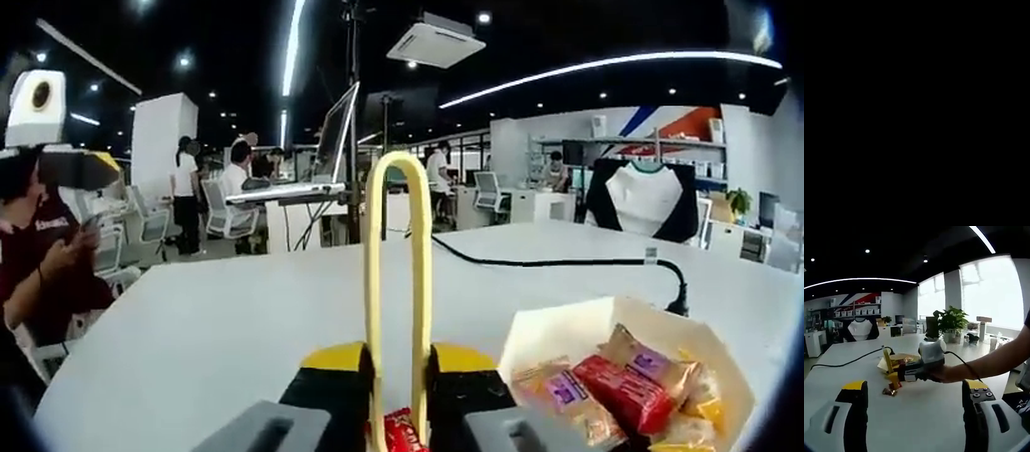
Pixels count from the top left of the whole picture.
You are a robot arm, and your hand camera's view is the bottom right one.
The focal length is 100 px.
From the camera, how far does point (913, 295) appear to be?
432.7cm

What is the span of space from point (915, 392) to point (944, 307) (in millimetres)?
3122

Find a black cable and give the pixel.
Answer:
(847,363)

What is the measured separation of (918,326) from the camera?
129.69 inches

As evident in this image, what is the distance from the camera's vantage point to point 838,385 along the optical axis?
25.4 centimetres

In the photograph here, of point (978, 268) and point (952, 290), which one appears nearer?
point (978, 268)

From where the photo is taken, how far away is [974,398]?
67 millimetres

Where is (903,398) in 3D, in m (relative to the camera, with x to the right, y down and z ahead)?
(-0.039, 0.176, 0.256)

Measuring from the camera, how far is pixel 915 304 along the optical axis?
14.268ft

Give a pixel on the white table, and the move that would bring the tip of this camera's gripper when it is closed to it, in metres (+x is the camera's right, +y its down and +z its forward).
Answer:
(922, 414), offset (0.019, 0.139, 0.070)

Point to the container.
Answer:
[903,357]

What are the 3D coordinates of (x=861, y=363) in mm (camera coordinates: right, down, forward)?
(-295, 133, 460)

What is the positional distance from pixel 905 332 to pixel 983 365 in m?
2.702

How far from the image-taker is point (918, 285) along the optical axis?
3958mm

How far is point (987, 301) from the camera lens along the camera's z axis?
70.99 inches

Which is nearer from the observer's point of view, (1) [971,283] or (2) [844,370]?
(2) [844,370]

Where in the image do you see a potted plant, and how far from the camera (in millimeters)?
[950, 322], 899 millimeters

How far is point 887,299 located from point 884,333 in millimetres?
2889

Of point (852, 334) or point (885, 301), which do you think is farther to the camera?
point (885, 301)

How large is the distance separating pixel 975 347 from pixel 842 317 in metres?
5.088

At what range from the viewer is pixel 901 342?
3.123 feet

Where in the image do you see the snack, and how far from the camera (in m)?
(890, 390), 0.280 m
